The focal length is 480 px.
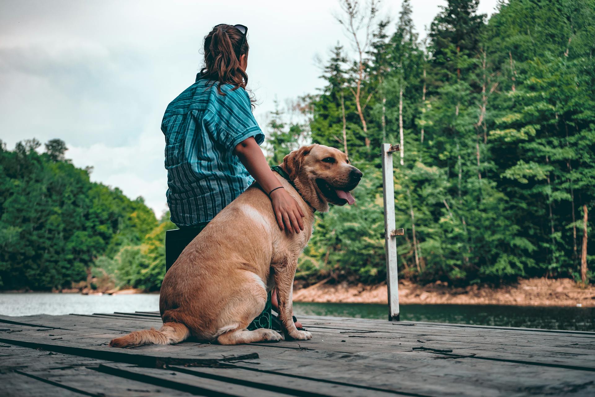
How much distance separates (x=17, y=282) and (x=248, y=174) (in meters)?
57.2

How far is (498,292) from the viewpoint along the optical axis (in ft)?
84.0

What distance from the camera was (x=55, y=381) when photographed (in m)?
1.70

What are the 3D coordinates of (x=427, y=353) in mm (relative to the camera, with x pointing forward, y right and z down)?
(2422, 654, 777)

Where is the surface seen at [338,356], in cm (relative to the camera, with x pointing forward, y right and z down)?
(225, 19, 74)

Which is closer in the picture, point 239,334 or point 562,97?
point 239,334

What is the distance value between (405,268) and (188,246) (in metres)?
28.0

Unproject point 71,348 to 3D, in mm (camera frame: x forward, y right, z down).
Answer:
(2445, -1146, 762)

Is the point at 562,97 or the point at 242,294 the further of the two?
the point at 562,97

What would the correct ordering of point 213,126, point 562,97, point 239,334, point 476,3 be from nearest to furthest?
point 239,334 < point 213,126 < point 562,97 < point 476,3

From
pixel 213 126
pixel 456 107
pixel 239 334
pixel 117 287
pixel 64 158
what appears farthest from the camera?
pixel 64 158

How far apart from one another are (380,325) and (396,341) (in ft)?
5.05

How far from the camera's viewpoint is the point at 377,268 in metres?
30.3

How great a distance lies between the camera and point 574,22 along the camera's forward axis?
81.3 feet

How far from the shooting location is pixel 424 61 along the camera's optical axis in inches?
1426

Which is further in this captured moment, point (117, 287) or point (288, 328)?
point (117, 287)

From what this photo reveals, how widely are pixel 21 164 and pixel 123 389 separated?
71926 millimetres

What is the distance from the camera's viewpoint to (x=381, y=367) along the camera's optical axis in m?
1.96

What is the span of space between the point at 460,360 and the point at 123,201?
267 feet

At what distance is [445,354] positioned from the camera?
240cm

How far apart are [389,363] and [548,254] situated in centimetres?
2697

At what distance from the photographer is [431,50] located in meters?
36.6

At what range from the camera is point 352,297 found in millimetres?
29969
